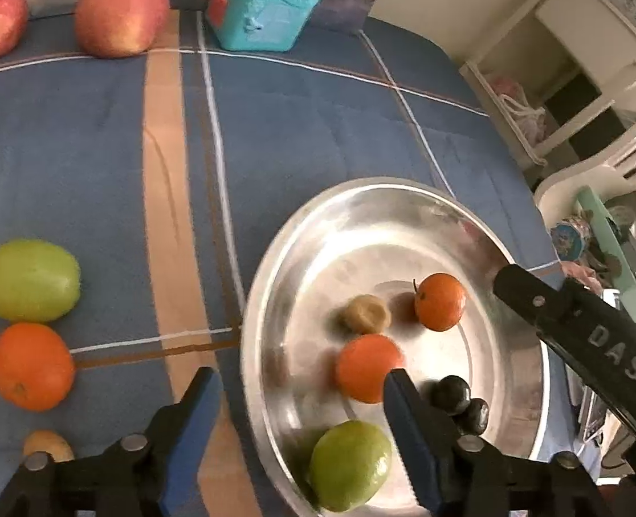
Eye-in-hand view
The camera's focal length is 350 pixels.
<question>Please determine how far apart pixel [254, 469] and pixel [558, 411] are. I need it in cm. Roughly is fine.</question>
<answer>30 cm</answer>
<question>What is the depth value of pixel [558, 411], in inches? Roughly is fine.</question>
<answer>10 in</answer>
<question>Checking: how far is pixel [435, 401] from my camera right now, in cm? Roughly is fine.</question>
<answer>20 cm</answer>
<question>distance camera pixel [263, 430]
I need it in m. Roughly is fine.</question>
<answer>0.13 m</answer>
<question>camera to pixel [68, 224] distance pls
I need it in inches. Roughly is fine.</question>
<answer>6 in</answer>
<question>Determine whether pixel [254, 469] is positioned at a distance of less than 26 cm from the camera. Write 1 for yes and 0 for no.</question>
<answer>1</answer>
